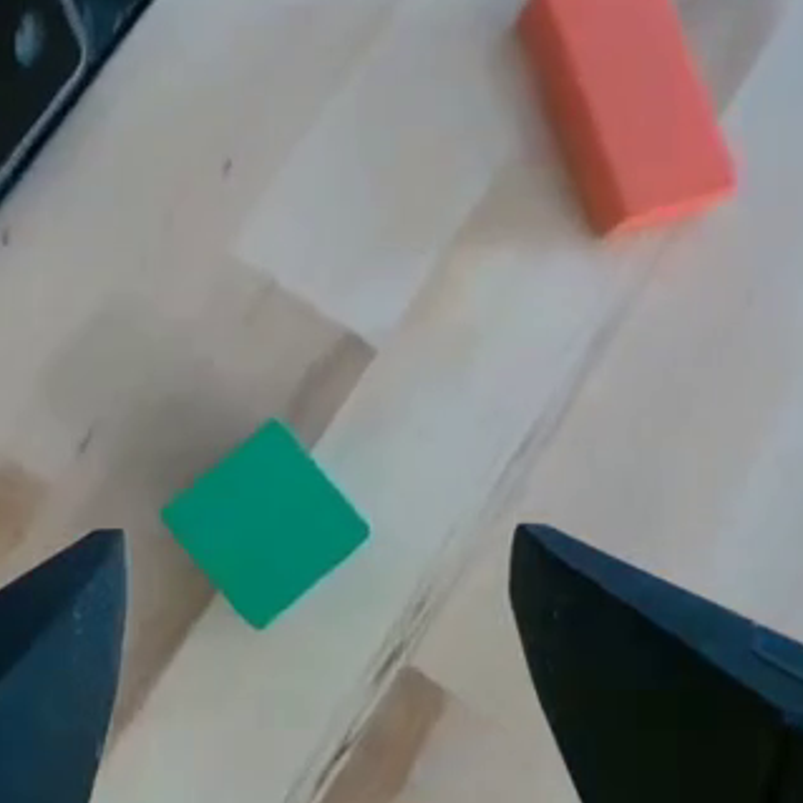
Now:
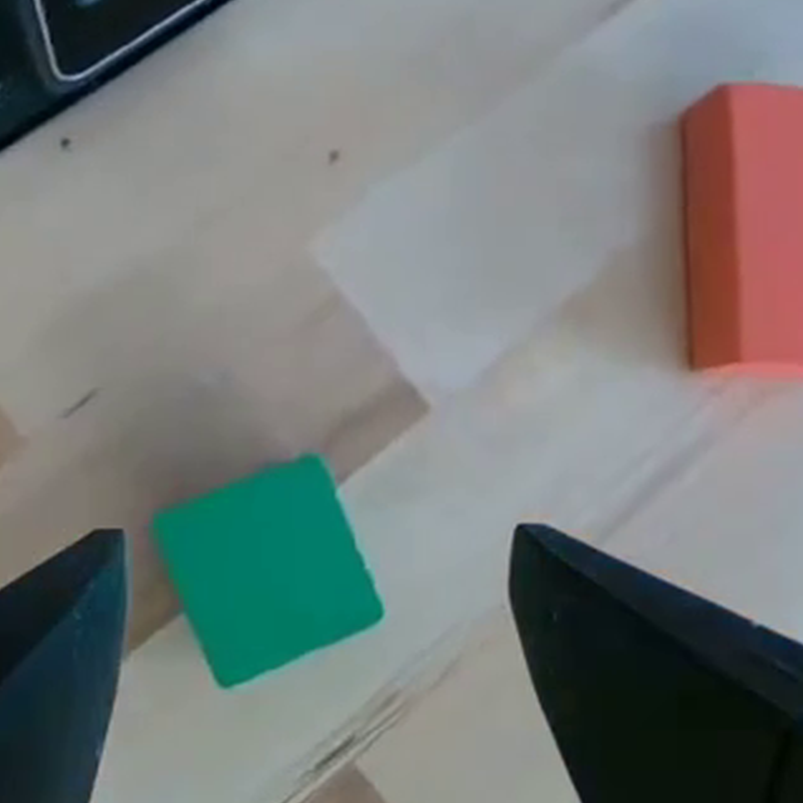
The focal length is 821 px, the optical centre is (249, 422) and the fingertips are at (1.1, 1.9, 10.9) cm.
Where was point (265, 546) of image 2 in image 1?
[253, 507]
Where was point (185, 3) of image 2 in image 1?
[56, 91]
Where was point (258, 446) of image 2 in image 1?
[235, 428]
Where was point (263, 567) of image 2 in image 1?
[257, 524]
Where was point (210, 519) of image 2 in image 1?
[202, 499]
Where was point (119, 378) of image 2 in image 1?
[108, 407]
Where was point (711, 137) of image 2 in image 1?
[543, 33]
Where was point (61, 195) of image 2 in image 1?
[16, 277]
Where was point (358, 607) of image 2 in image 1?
[346, 534]
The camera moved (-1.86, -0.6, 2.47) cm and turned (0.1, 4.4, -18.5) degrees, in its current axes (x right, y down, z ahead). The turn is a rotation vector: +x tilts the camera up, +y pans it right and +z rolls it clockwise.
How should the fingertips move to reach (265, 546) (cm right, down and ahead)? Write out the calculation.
Match in image 1: (253, 507)
Lens distortion: small
Corrected for the turn = (253, 507) rotated by (-0.1, -4.4, 18.5) degrees = (163, 495)
Parallax in x = 163 - 265 = -102 px
Pixels from centre = 163 - 249 = -86 px
Depth = (focal length · move right - pixels from centre · move ahead) / parallax = (821 · (-1.86) - (-86) · 2.47) / (-102) = (-1527.06 - (-212.42)) / (-102) = -1314.64 / (-102) = 12.9 cm
Right of the camera = (x - centre x) · depth / focal length = (265 - 249) · 12.9 / 821 = 0.3 cm
Down from the camera = (y - centre y) · depth / focal length = (546 - 422) · 12.9 / 821 = 1.9 cm
From the fingertips = (right, down, depth) - fingertips = (0.3, 1.9, 12.9) - (1.1, 1.9, 10.9) = (-0.8, 0.0, 2.0) cm
If I closed now, would that point be between the fingertips? no
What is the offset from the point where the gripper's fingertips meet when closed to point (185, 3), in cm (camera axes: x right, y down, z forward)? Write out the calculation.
Match in image 1: (56, 91)
Lens distortion: small
Corrected for the turn = (56, 91) rotated by (-0.1, -4.4, 18.5) degrees = (107, 32)
Parallax in x = 107 - 185 = -78 px
Pixels from centre = 107 - 249 = -142 px
Depth = (focal length · move right - pixels from centre · move ahead) / parallax = (821 · (-1.86) - (-142) · 2.47) / (-78) = (-1527.06 - (-350.74)) / (-78) = -1176.32 / (-78) = 15.1 cm
Right of the camera = (x - centre x) · depth / focal length = (185 - 249) · 15.1 / 821 = -1.2 cm
Down from the camera = (y - centre y) · depth / focal length = (3 - 422) · 15.1 / 821 = -7.7 cm
From the fingertips = (right, down, depth) - fingertips = (-1.2, -7.7, 15.1) - (1.1, 1.9, 10.9) = (-2.3, -9.6, 4.2) cm
If I closed now, would that point be between the fingertips? no
